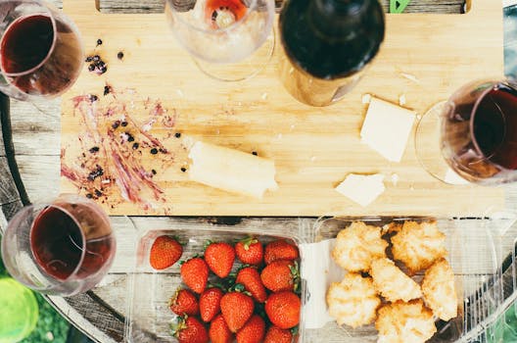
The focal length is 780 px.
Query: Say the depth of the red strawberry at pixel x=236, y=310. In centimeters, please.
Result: It's roughly 69.7 cm from the lens.
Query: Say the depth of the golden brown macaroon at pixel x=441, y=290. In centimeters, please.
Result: It's roughly 68.4 cm from the lens.
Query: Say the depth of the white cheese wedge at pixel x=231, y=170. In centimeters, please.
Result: It's roughly 68.5 cm from the lens.
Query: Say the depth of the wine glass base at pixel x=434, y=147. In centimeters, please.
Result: It's roughly 69.4 cm from the lens.
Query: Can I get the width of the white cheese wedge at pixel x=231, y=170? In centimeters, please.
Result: It's about 3.7 cm across.
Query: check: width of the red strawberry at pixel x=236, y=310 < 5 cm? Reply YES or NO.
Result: YES
